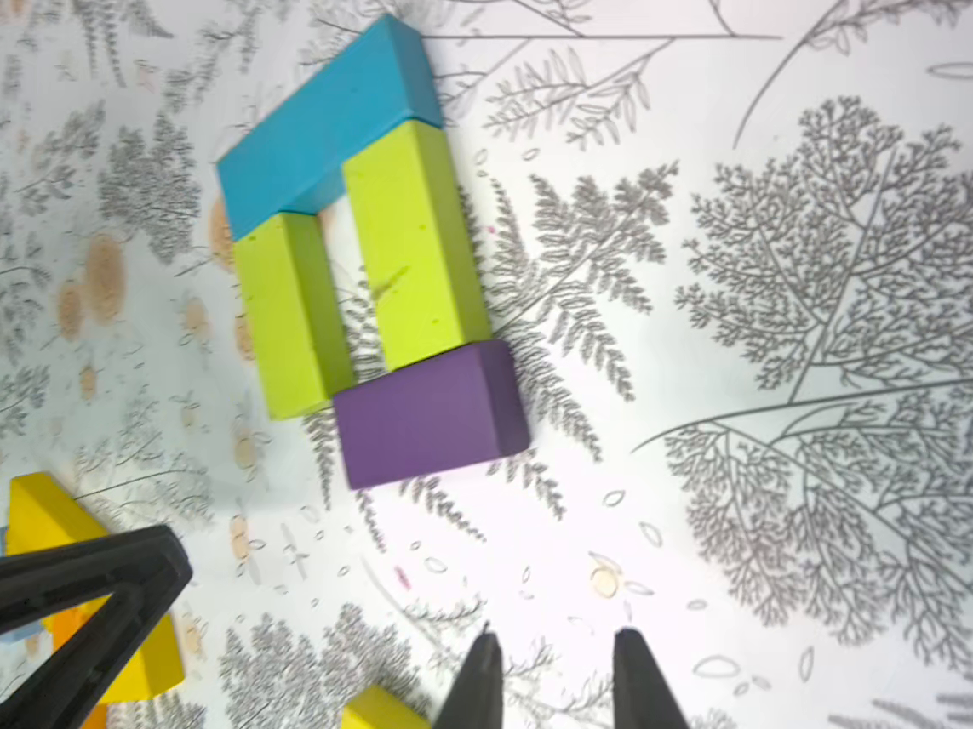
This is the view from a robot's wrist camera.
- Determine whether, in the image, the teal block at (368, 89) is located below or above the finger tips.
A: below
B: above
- B
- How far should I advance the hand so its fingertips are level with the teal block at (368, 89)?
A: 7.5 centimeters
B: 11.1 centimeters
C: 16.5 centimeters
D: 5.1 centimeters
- B
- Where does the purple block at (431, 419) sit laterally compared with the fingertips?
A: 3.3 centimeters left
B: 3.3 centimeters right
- A
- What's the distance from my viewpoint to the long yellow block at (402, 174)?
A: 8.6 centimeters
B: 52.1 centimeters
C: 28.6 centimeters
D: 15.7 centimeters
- D
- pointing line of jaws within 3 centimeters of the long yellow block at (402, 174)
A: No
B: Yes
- A
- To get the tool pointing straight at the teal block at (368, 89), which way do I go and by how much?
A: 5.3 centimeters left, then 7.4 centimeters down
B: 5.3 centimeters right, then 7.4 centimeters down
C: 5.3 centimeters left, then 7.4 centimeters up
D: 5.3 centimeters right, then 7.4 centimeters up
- C
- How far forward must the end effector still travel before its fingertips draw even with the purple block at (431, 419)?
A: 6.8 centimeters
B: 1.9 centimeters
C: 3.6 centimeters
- A
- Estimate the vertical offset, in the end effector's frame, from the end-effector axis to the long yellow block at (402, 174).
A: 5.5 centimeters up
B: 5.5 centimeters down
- A
